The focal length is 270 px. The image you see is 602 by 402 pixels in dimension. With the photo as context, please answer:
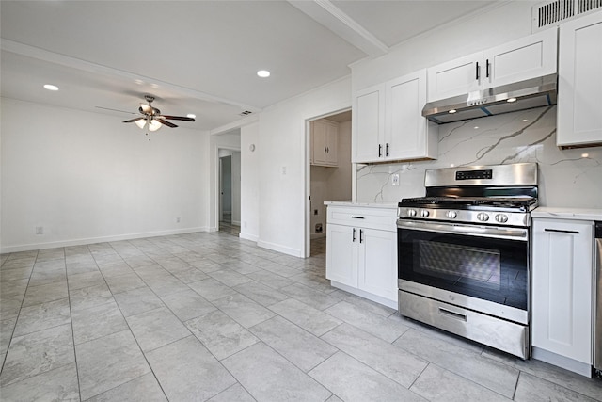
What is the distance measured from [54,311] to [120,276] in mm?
981

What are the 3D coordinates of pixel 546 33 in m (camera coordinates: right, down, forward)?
(1.66, -1.13, 1.81)

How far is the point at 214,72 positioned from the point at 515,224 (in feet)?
11.7

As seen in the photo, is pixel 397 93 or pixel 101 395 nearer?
pixel 101 395

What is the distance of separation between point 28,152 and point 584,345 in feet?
23.7

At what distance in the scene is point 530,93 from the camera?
177 centimetres

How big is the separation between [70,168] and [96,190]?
1.90 ft

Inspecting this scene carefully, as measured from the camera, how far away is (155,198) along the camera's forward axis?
6.16 metres

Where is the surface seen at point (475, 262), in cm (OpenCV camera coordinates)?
(120, 42, 185)

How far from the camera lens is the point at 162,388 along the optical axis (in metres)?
1.47

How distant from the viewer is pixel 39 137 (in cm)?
473

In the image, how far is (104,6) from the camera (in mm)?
2191

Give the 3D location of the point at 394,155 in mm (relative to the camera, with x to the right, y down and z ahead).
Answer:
(924, -446, 2639)

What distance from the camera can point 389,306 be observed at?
2469 mm

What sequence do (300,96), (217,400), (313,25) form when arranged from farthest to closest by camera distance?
(300,96)
(313,25)
(217,400)

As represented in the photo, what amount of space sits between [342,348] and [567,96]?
2.23m

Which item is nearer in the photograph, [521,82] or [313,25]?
[521,82]

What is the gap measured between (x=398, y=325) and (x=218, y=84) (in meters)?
3.75

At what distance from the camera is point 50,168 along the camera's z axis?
191 inches

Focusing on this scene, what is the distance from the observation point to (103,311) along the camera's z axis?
242cm

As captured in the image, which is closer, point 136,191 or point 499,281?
point 499,281

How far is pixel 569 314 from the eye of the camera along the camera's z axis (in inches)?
60.6

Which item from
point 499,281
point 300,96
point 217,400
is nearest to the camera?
point 217,400
